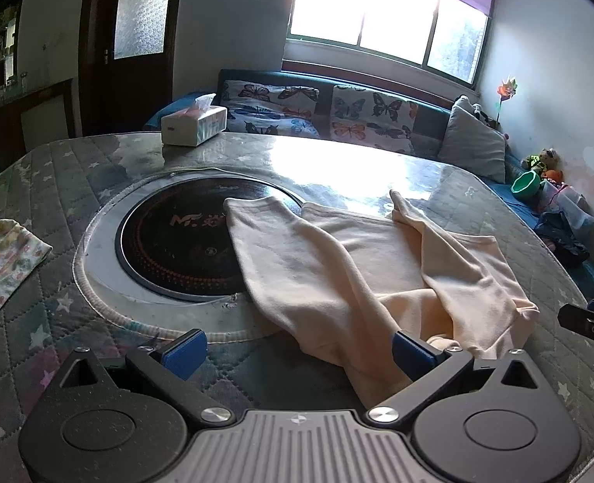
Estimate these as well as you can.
The front-to-back separation from the cream long-sleeved garment located at x=337, y=269 back to the tissue box located at x=193, y=123 is 23 cm.
In this image, the depth of the spot at x=384, y=424 is roughly 6 cm.
Relative to the camera, the black round cooktop located at x=182, y=245 sits at a depth of 28 cm.
In the real scene, the cream long-sleeved garment located at x=337, y=269 and the spot at x=144, y=227 are separated by 22 cm, point to point.
From where the picture was taken, the spot at x=144, y=227 is about 30 cm away.
